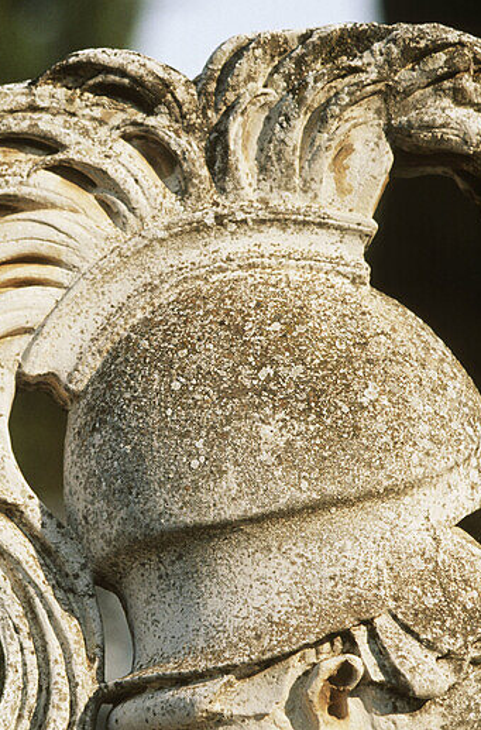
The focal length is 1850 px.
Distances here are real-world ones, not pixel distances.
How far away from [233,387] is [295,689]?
14.6 inches

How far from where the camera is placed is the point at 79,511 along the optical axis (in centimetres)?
235

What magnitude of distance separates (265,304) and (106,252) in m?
0.24

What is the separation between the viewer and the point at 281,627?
221 centimetres

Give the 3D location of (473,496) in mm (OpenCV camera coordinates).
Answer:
(292, 165, 2347)

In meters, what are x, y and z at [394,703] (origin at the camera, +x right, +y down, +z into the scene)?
(0.18, 0.41, 2.24)

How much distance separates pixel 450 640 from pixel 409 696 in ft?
0.27

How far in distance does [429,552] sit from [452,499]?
0.28 ft

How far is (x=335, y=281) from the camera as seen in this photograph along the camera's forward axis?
241 cm

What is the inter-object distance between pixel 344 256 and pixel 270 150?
0.17 m

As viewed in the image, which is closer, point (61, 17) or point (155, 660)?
point (155, 660)

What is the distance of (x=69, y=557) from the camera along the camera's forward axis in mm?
2369

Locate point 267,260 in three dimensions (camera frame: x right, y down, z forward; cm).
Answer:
(3, -14, 240)

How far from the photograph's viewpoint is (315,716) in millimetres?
2214

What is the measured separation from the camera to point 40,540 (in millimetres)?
2363

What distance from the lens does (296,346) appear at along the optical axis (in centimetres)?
229

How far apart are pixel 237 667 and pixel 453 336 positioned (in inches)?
466

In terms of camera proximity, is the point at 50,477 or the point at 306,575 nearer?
the point at 306,575

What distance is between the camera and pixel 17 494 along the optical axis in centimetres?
236

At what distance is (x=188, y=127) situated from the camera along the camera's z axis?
8.08 feet

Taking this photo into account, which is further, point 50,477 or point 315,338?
point 50,477
